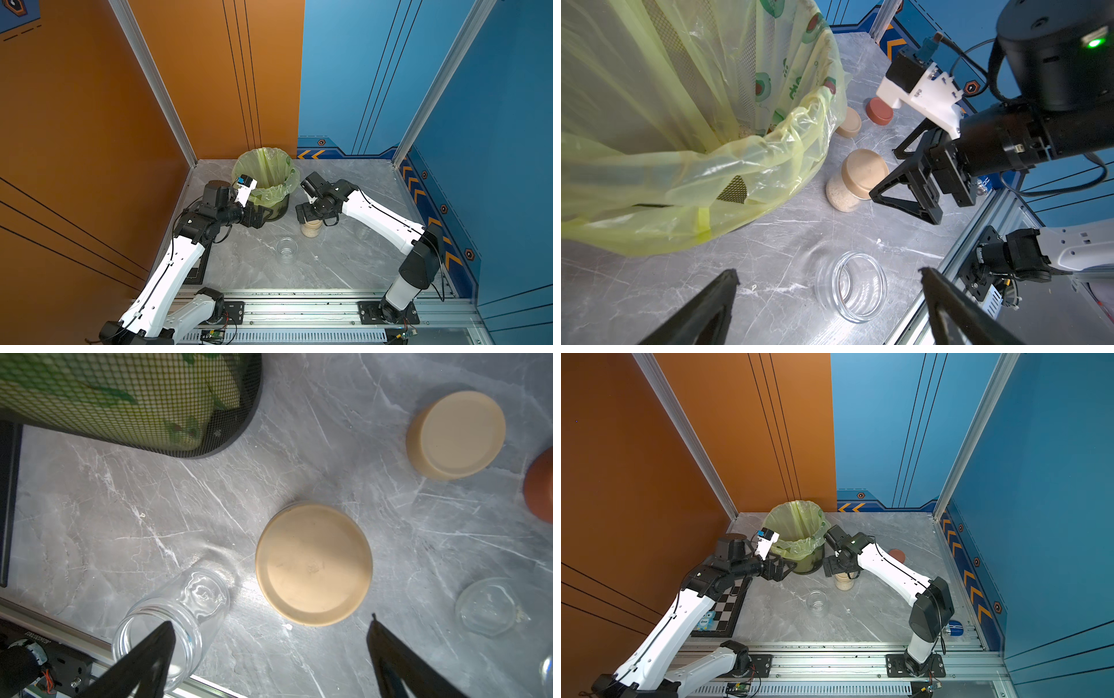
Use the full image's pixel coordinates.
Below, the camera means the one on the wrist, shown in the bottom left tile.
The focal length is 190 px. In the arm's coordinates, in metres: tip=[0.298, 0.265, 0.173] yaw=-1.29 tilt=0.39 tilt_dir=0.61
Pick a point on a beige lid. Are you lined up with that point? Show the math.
Beige lid: at (314, 563)
Spot straight below the gripper: (280, 589)
Gap right in the picture ≈ 0.024 m
Gap up in the picture ≈ 0.019 m
Picture right, in the arm's axes = (cos(yaw), sin(yaw)) = (cos(-1.29), sin(-1.29)) = (0.277, -0.961)
Picture up, in the arm's axes = (-sin(yaw), cos(yaw)) = (0.961, 0.277)
Move = gap right × picture right + gap up × picture up = 0.024 × (0.277, -0.961) + 0.019 × (0.961, 0.277) = (0.025, -0.018) m
Goal = tip + move = (0.298, 0.265) + (0.025, -0.018) = (0.323, 0.247) m
Distance to move = √(0.025² + (-0.018)²) = 0.031 m
Lined up (within 0.02 m)? 0.031 ≥ 0.02, so no
